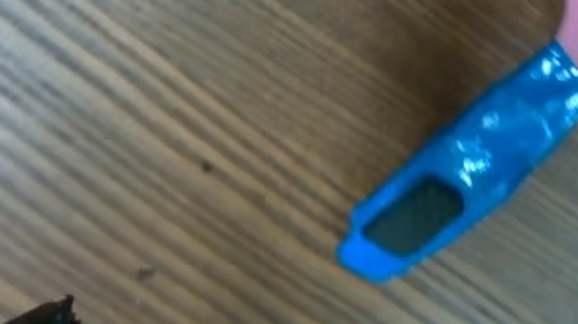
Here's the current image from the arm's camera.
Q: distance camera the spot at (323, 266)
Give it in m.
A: 0.182 m
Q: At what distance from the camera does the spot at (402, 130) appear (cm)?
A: 16.2 cm
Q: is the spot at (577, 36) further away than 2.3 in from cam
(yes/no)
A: yes
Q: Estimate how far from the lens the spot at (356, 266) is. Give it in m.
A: 0.171 m
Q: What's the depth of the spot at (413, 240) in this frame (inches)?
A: 6.3 in
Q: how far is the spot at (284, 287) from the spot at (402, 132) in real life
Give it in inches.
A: 2.3 in
